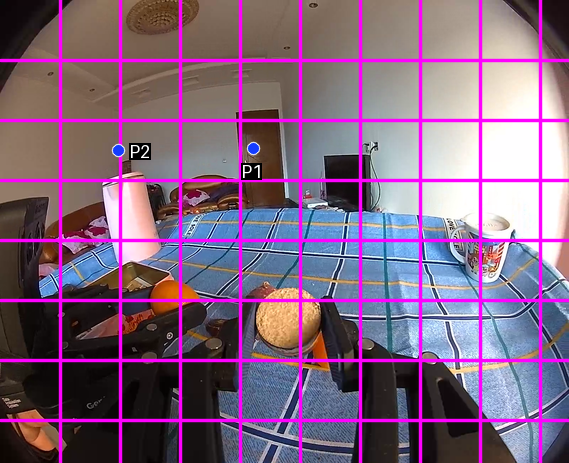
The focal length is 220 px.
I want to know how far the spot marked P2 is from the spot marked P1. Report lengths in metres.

2.944 metres

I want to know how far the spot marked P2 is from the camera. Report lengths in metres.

3.157 metres

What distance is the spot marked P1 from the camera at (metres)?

4.135 metres

